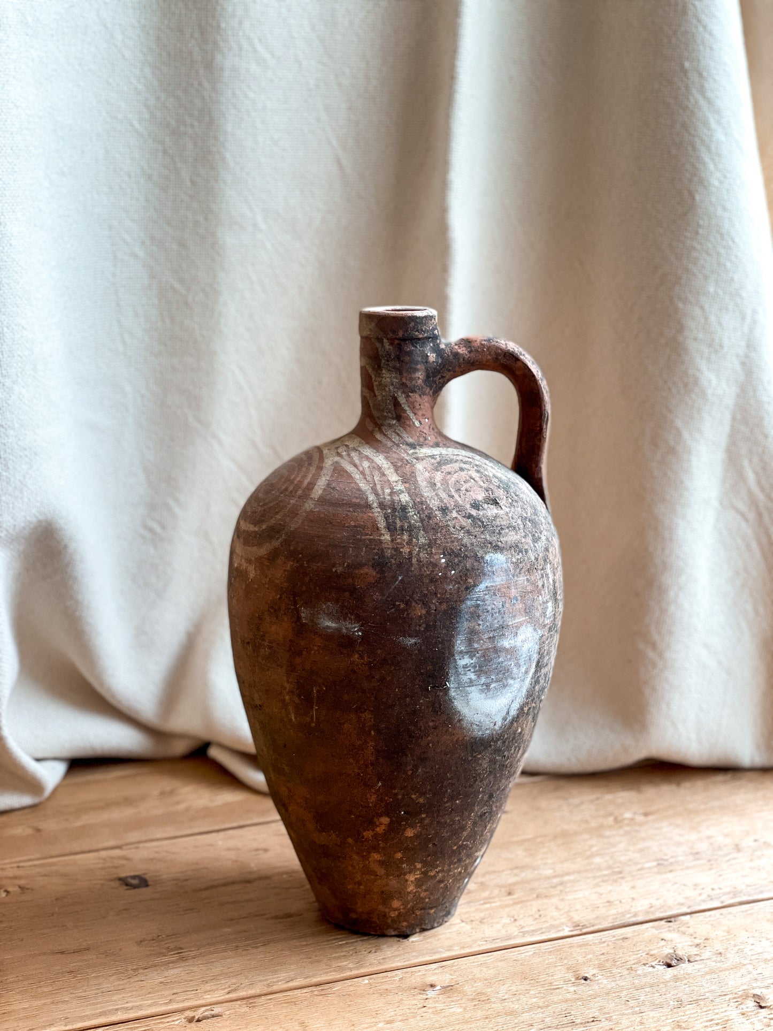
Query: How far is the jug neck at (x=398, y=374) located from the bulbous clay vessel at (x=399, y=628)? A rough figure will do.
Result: 7 inches
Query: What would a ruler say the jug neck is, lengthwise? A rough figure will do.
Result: 3 inches
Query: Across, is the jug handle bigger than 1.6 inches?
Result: yes
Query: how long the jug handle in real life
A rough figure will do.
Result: 5 inches
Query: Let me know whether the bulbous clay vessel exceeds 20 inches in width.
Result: no
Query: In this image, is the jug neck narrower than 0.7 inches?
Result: no
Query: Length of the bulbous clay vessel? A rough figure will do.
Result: 15 inches
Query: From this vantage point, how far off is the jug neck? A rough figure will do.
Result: 41 inches
